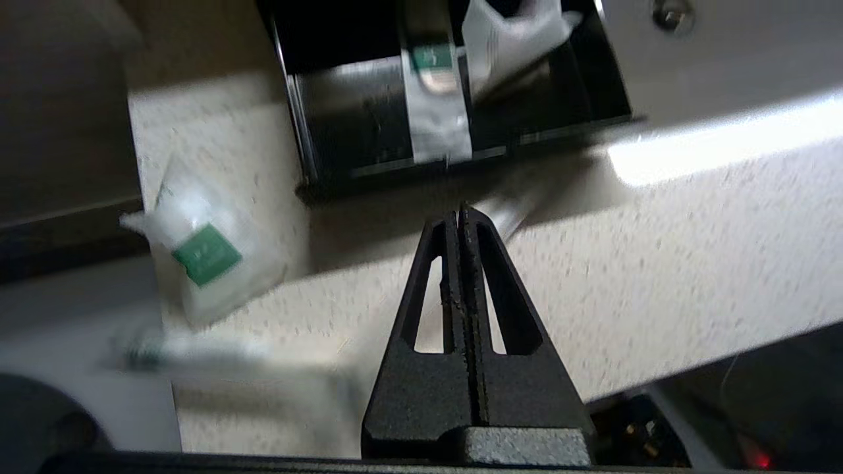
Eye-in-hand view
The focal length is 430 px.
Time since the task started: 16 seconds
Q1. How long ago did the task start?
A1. The task started 16 seconds ago.

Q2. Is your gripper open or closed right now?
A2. It's closed.

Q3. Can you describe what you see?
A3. My black gripper points over a speckled, light-coloured counter, with a black tray holding packets ahead and a clear plastic bag with a green label to the left.

Q4. Give the depth of the green label located at [205, 256] relative to the camera. (in m) Number only.
A4. 0.240

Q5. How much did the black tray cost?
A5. Can't tell from the photo.

Q6. Check whether the width of the green label located at [205, 256] is under 0.017 meters. (yes/no)
A6. no

